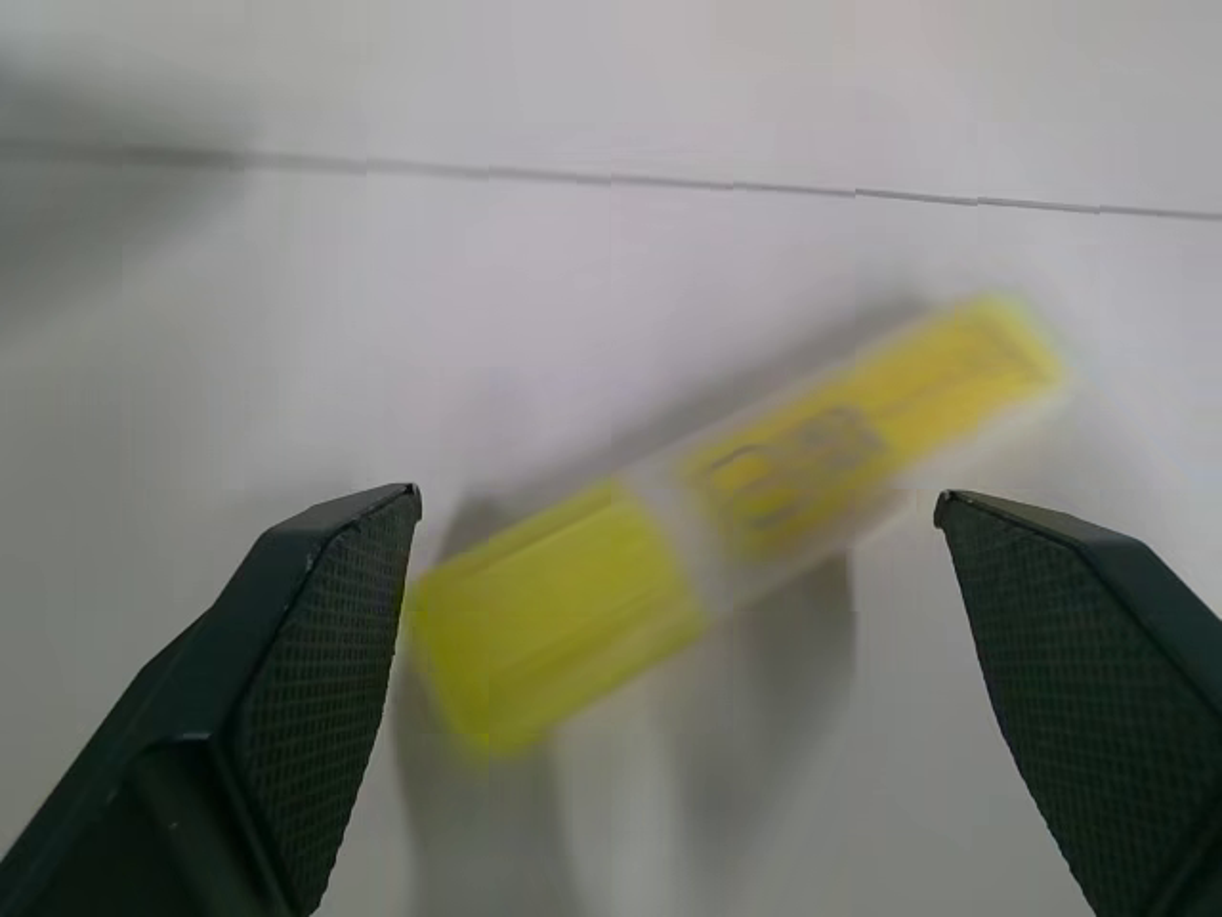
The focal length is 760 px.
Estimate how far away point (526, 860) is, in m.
0.095
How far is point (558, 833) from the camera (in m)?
0.097
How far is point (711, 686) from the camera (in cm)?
10.7
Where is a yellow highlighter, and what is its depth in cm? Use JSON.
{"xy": [527, 625], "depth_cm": 9.7}
